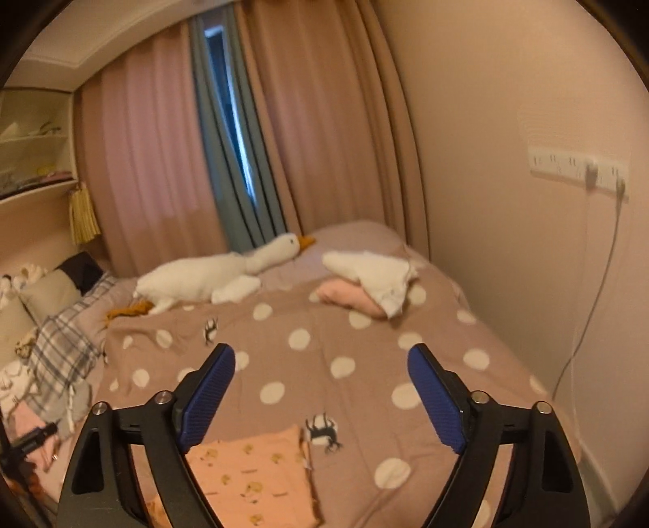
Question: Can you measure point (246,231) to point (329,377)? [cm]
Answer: 114.5 cm.

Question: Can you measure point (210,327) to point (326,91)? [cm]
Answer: 139.3 cm.

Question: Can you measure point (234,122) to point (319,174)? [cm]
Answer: 62.5 cm.

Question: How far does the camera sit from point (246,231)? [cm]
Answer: 148.2 cm.

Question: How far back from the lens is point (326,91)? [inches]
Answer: 46.4 in.

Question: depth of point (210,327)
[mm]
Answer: 816 mm.

